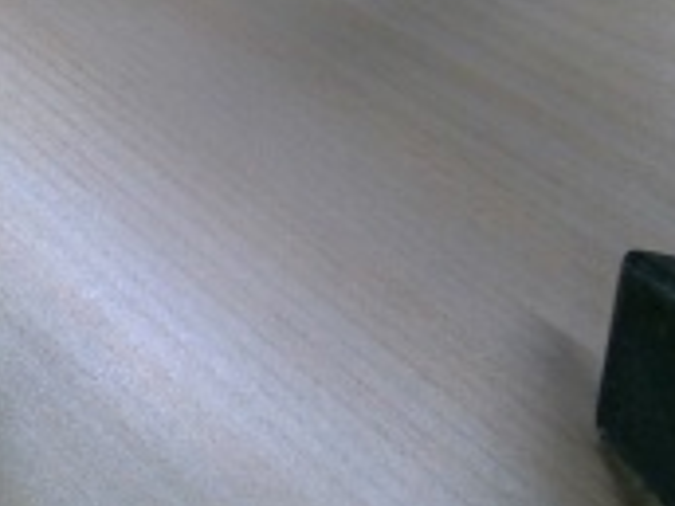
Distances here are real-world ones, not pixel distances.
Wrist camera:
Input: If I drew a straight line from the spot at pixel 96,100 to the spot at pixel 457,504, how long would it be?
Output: ~7.4 centimetres
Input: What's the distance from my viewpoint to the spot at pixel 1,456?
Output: ~9.5 centimetres
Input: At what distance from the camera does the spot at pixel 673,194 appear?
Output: ~12.6 centimetres
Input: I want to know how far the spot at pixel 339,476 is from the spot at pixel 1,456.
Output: ~4.0 centimetres
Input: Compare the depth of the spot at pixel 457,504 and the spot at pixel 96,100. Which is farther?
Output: the spot at pixel 96,100
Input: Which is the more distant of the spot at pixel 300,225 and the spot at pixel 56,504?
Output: the spot at pixel 300,225
